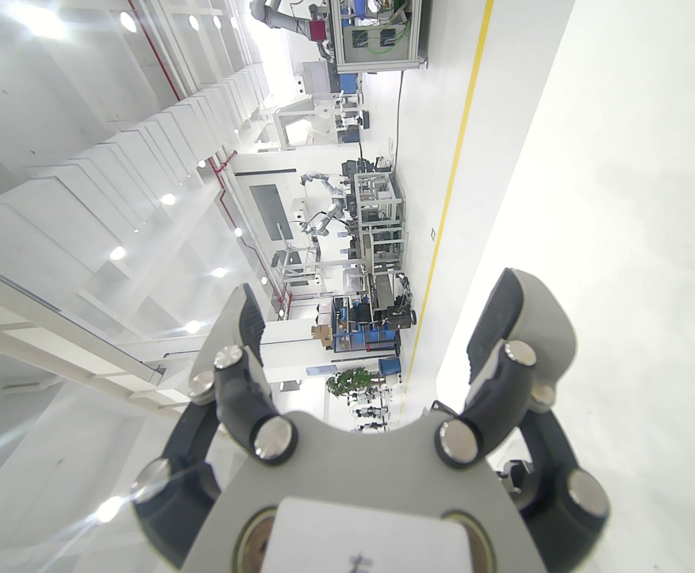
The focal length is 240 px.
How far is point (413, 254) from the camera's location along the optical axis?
376.8 cm

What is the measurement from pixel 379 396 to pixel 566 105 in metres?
7.531

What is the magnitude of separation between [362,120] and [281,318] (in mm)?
5921

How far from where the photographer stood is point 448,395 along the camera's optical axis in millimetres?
700

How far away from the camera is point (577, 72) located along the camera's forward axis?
0.741 ft

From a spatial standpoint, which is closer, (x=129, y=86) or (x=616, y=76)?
(x=616, y=76)

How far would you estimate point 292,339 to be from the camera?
6099 millimetres

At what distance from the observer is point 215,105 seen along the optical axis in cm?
483.7

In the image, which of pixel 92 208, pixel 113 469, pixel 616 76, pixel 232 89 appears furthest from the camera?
pixel 232 89

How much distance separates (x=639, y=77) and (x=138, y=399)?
6.255m

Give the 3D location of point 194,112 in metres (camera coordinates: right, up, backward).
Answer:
(-3.157, 2.817, -4.376)

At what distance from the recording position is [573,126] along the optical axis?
0.236 meters

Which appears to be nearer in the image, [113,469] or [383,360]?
[113,469]

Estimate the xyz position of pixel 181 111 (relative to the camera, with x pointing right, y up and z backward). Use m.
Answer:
(-3.188, 2.656, -4.112)

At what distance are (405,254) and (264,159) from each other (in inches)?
187.52

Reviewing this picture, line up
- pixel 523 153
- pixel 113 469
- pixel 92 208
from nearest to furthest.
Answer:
pixel 523 153 → pixel 92 208 → pixel 113 469

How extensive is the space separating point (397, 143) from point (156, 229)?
442.7 centimetres

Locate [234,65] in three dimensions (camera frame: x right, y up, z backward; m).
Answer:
(-3.188, 4.809, -5.764)

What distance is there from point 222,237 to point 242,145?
8.523 ft

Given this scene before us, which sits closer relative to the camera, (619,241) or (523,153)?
(619,241)

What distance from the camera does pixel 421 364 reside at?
3878mm

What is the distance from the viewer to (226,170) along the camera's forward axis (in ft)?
19.637

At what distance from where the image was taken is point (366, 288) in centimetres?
479.2
